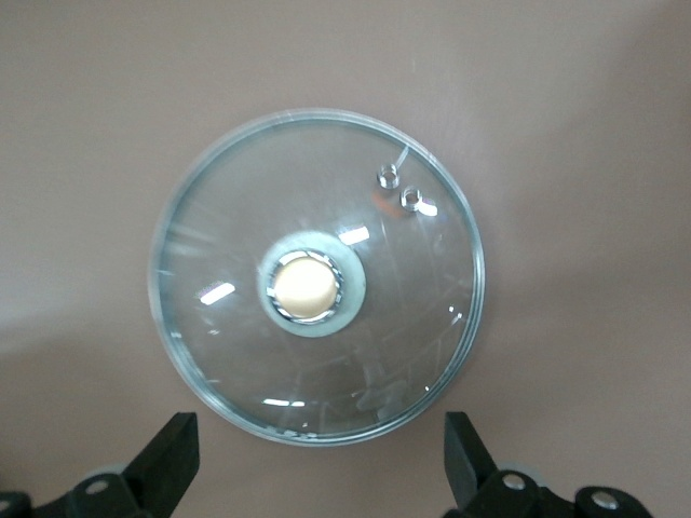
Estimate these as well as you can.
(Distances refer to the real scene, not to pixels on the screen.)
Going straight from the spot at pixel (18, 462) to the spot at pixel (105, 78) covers 30.1 cm.
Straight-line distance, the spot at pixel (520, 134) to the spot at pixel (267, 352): 24.2 cm.
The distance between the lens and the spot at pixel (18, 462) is 32.1 cm.
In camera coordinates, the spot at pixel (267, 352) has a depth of 30.9 cm.
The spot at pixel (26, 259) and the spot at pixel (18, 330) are 5.5 cm apart.
